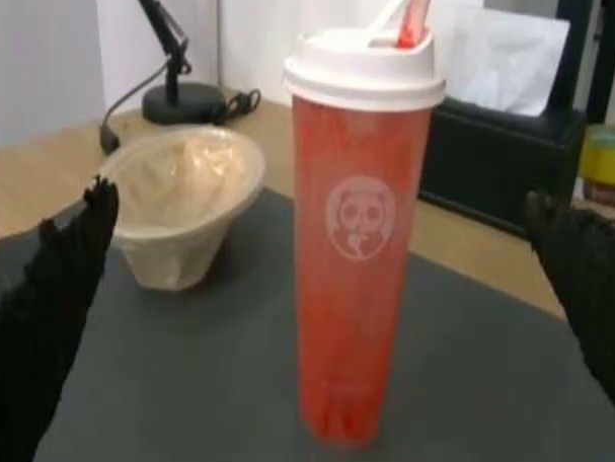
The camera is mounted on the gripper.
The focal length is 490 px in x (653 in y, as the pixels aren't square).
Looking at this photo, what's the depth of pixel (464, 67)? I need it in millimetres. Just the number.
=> 623
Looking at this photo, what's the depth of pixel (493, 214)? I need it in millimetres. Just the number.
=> 572
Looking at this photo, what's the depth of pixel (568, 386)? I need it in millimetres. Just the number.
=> 377
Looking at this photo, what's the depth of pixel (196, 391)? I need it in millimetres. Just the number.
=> 346
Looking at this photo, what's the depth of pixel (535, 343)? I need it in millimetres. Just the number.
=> 411
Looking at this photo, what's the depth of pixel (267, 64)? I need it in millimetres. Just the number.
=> 956
